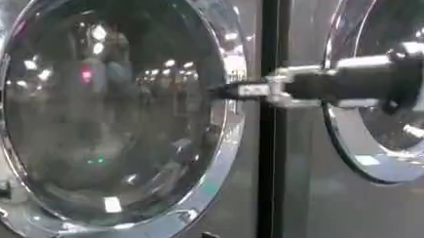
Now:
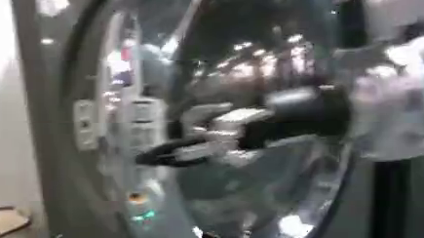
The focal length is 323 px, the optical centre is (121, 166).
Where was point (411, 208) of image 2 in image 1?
[275, 200]
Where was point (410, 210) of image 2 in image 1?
[275, 202]
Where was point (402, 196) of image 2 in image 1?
[268, 190]
